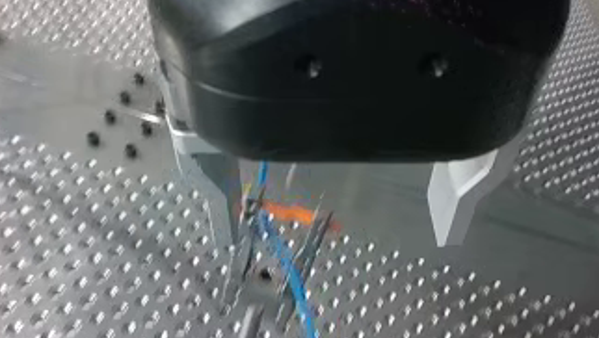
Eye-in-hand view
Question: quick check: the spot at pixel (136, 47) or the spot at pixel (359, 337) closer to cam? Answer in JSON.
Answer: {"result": "spot at pixel (359, 337)"}

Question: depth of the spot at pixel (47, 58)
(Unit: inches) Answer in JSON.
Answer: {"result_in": 20.0}

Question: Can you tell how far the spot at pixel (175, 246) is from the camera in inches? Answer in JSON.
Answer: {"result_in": 15.1}

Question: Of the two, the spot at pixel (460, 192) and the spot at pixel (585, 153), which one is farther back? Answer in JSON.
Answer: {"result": "spot at pixel (585, 153)"}

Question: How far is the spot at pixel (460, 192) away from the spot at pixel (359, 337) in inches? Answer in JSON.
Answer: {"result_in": 9.3}

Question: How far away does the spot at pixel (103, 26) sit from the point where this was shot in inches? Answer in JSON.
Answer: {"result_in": 22.3}

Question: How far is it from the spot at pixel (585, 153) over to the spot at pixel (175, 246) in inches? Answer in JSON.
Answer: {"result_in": 17.1}

